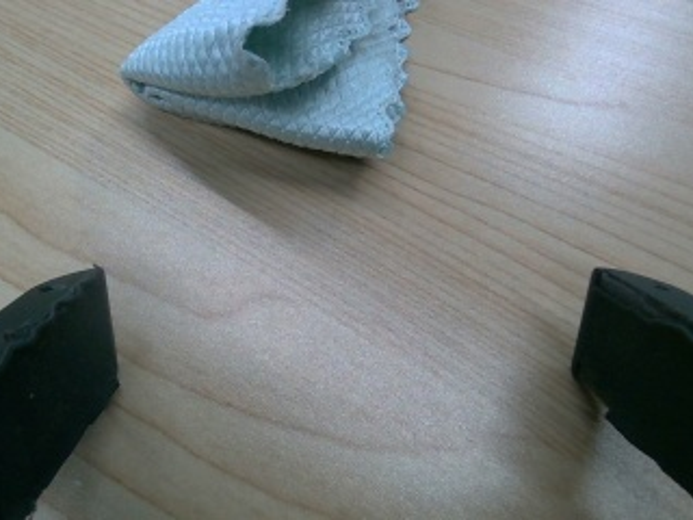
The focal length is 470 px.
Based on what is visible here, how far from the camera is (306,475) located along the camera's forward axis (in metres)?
0.083

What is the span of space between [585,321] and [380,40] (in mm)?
81

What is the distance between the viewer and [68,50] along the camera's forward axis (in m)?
0.128

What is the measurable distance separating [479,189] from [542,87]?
4.2cm

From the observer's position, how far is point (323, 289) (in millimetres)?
100

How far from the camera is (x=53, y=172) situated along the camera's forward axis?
0.357 ft

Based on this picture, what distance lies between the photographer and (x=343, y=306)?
0.098 m

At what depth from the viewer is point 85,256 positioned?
99 mm

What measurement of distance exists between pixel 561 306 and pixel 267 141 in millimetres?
77

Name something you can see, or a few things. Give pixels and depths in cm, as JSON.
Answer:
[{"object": "cloth", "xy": [280, 66], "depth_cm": 8.9}]

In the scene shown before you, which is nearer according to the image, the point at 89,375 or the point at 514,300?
the point at 89,375

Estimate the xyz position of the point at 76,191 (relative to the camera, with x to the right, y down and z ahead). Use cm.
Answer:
(-6.4, -1.6, 10.7)

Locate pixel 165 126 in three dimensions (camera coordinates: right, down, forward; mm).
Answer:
(-47, -34, 117)

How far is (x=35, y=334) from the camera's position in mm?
57

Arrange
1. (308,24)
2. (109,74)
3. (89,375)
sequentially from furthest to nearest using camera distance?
(109,74) → (308,24) → (89,375)

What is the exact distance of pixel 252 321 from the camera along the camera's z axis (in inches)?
3.75

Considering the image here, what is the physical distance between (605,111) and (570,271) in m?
0.053

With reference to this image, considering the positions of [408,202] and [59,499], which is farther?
[408,202]
